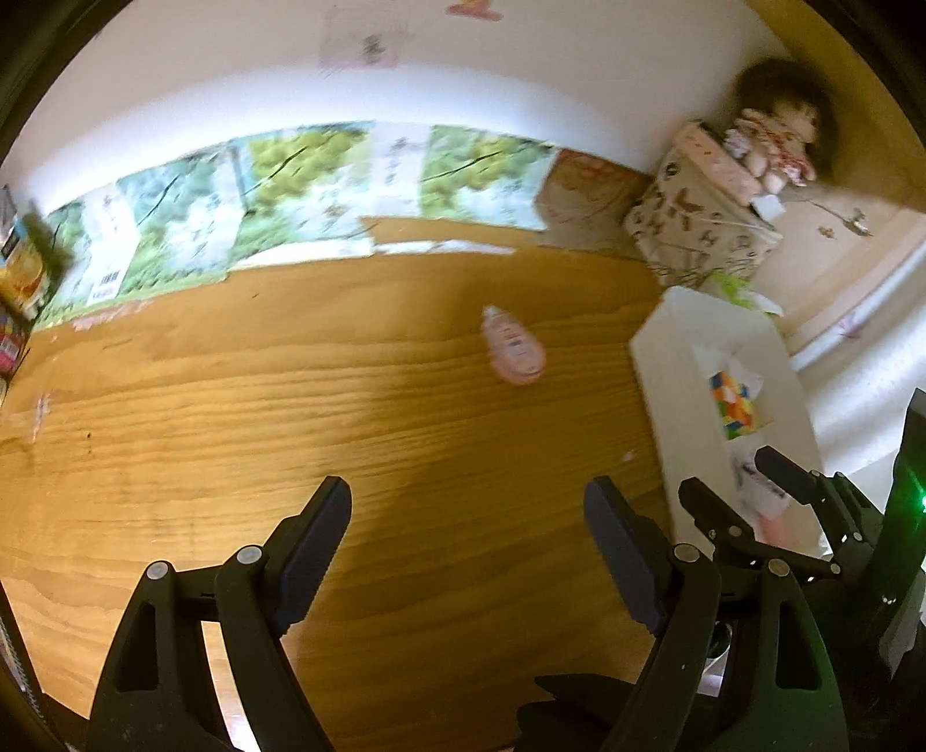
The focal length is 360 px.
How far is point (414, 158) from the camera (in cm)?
33.3
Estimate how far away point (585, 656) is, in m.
0.209
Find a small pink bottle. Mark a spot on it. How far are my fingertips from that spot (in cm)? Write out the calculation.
Where the fingertips would meet: at (462, 479), depth ≈ 13.1 cm
Small pink bottle: at (513, 346), depth ≈ 29.6 cm
Forward = object depth - fingertip depth = 29.6 - 13.1 = 16.5 cm
Right of the fingertips ≈ 4.2 cm
Down from the fingertips ≈ -6.8 cm
Distance = √(forward² + right² + down²) = √(16.5² + 4.2² + (-6.8)²) = 18.3 cm
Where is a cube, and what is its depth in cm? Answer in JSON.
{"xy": [734, 405], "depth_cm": 28.8}
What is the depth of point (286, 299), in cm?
28.6
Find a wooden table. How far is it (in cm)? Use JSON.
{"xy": [289, 405], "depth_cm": 24.7}
